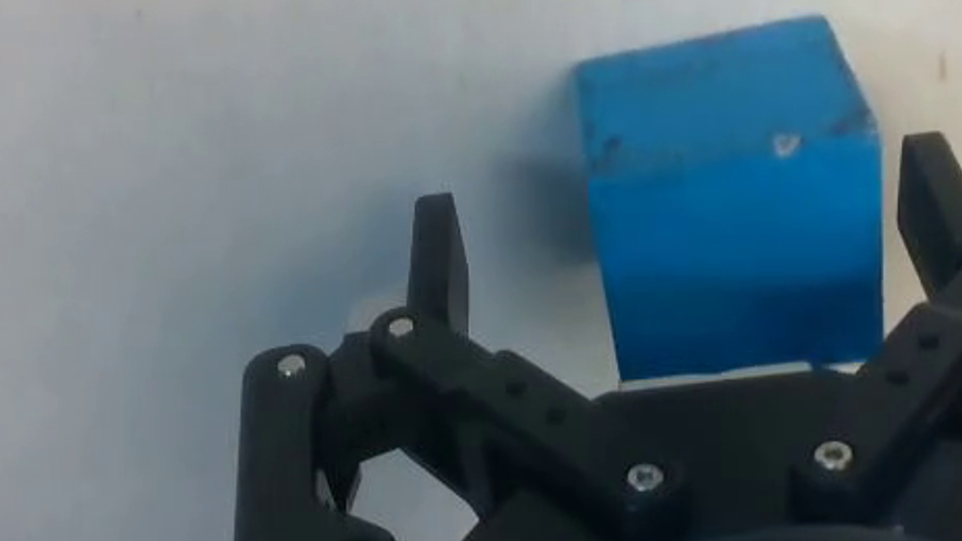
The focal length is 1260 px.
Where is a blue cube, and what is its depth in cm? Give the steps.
Location: (732, 193)
Endpoints: (589, 218), (881, 184)
Apparent size = √((881 − 589)² + (218 − 184)²) = 294 px
Actual size ≈ 5.0 cm
Depth = focal length × actual size ÷ apparent size = 1260 × 5.0 ÷ 294 = 21.4 cm
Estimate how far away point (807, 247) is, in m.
0.222
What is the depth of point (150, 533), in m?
0.337
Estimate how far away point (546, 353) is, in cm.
30.0
